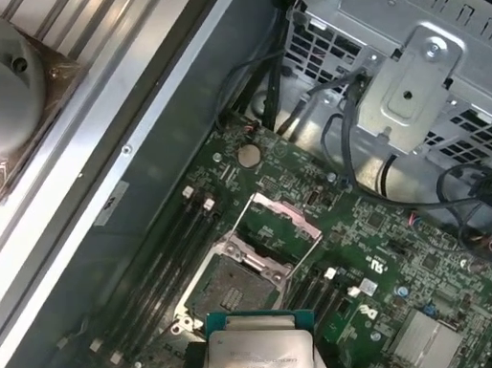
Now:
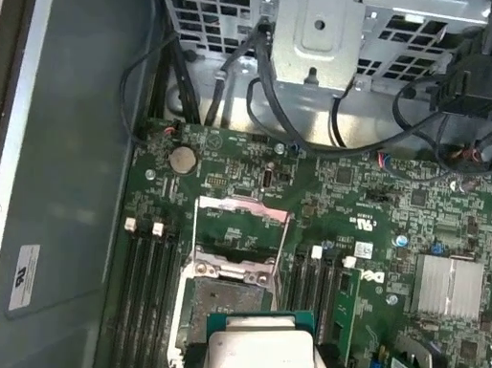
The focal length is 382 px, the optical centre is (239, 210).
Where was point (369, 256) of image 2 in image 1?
[370, 293]
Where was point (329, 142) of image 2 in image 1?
[373, 187]
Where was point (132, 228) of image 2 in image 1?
[188, 196]
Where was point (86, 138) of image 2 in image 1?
[189, 113]
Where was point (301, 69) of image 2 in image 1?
[380, 125]
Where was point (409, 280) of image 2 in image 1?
[395, 326]
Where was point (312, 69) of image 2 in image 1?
[388, 128]
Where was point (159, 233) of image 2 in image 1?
[208, 208]
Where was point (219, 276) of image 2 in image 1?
[242, 262]
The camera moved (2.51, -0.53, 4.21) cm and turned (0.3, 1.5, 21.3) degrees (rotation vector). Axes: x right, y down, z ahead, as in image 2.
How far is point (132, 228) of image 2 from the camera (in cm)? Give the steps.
Same point in image 1: (188, 196)
Lens distortion: small
Corrected for the turn = (188, 196) rotated by (-0.3, -1.5, -21.3) degrees = (177, 219)
Disparity in x = 177 - 132 = 45 px
Pixels from centre = 177 - 239 = -62 px
Depth = (focal length · move right - pixels from centre · move ahead) / disparity = (382 · 2.51 - (-62) · 4.21) / 45 = (958.82 - (-261.02)) / 45 = 1219.84 / 45 = 27.1 cm
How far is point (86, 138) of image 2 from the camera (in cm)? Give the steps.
Same point in image 1: (189, 113)
Lens distortion: small
Corrected for the turn = (189, 113) rotated by (-0.3, -1.5, -21.3) degrees = (147, 141)
Disparity in x = 147 - 86 = 61 px
Pixels from centre = 147 - 239 = -92 px
Depth = (focal length · move right - pixels from centre · move ahead) / disparity = (382 · 2.51 - (-92) · 4.21) / 61 = (958.82 - (-387.32)) / 61 = 1346.14 / 61 = 22.1 cm
